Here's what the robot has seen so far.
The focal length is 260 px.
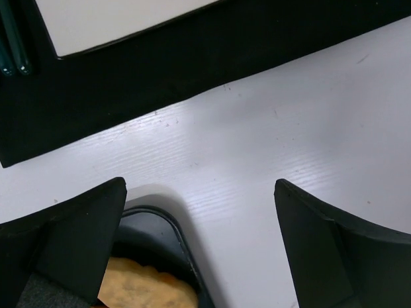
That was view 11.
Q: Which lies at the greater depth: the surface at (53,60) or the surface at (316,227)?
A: the surface at (53,60)
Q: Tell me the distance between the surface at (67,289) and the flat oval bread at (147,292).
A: 20 centimetres
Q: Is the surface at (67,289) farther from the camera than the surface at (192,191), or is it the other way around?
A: the surface at (192,191)
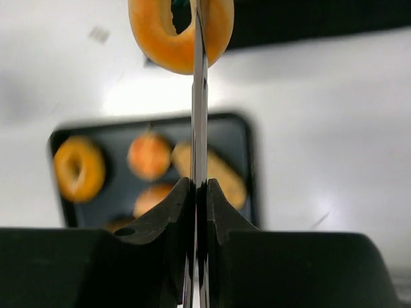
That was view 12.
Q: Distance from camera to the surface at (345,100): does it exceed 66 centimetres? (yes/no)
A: no
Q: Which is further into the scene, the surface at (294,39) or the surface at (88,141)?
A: the surface at (88,141)
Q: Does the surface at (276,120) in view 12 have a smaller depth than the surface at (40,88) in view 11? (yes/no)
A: no
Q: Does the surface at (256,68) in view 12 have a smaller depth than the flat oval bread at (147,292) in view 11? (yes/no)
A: no
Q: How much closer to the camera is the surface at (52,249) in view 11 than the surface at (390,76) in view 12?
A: 26 centimetres
